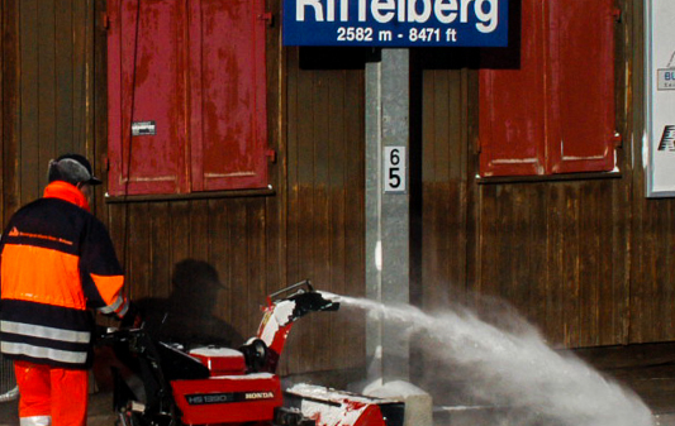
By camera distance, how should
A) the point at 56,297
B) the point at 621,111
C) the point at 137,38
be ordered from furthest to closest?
the point at 621,111, the point at 137,38, the point at 56,297

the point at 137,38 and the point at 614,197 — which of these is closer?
the point at 137,38

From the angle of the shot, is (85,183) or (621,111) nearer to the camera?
(85,183)

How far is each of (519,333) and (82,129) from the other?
338 centimetres

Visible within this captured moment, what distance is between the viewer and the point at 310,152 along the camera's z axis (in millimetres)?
9174

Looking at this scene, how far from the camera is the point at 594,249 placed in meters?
10.1

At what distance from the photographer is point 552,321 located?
9990 millimetres

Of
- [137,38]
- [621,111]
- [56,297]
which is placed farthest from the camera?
[621,111]

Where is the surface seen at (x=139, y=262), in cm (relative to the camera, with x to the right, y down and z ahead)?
(-121, 31, 866)

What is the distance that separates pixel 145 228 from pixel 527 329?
2.83 meters

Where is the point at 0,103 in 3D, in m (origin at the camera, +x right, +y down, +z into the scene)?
(-1.99, -0.64, 8.16)

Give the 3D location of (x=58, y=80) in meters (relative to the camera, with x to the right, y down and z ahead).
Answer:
(-1.67, -0.79, 8.34)

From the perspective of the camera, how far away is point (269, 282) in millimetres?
9101

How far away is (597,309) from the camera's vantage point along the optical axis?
33.2ft

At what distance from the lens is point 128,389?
7309 millimetres

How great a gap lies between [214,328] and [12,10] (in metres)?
2.38

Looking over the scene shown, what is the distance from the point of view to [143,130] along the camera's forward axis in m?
8.60

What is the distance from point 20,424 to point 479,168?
3818 mm

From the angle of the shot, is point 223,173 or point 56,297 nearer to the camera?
point 56,297

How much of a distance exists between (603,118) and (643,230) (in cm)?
86

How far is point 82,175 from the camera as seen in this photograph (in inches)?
274

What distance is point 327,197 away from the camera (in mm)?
9249

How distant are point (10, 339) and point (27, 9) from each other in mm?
2256
